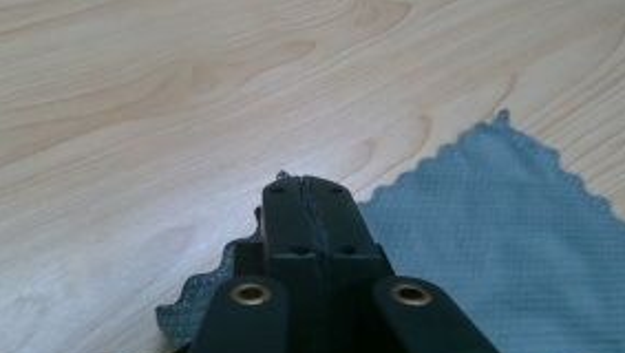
the cloth at 502,257 camera depth: 18.9 cm.
range point 332,62 to the cloth at 502,257: 10.8 cm.
point 49,184 depth: 15.2 cm.
point 553,259 z distance from camera: 19.5 cm.
spatial distance point 49,184 to point 184,144: 4.9 cm.
